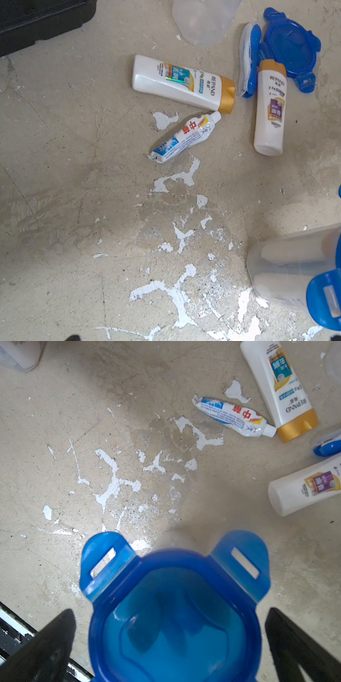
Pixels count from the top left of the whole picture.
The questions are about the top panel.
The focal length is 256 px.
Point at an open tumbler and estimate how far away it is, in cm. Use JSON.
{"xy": [205, 8], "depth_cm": 29.0}
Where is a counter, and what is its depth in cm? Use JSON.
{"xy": [1, 218], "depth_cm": 22.8}
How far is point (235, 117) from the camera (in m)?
0.33
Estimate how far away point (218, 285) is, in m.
0.28
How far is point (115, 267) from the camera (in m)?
0.25
